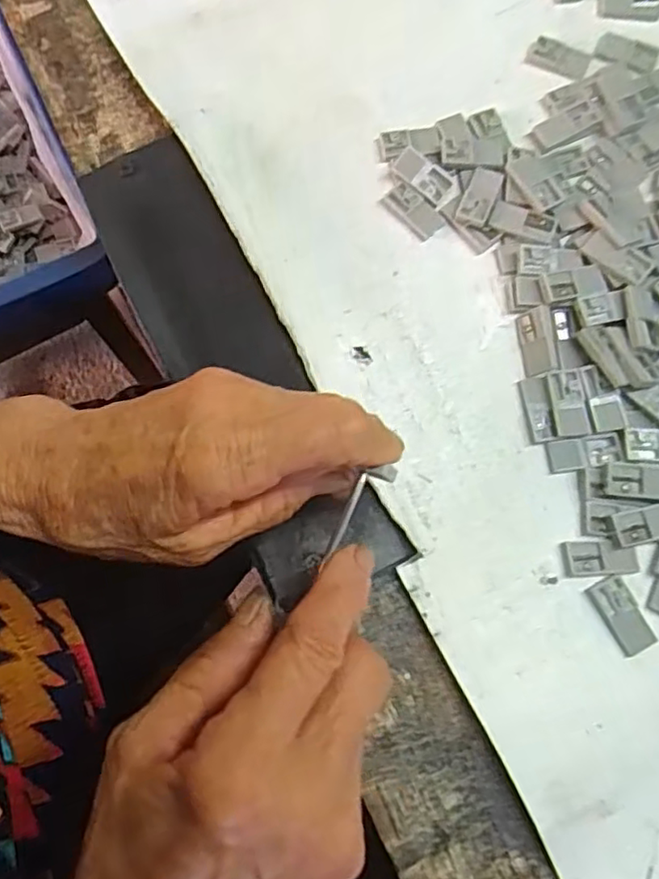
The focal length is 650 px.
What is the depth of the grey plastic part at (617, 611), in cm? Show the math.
Endpoints: (600, 580), (645, 650)
Real span ~ 3.1 cm
Span in the image = sqrt((645 - 600)**2 + (650 - 580)**2) = 83 px
Distance from the camera = focal length * real span / span in the image = 650 * 3.1 / 83 = 24.3 cm
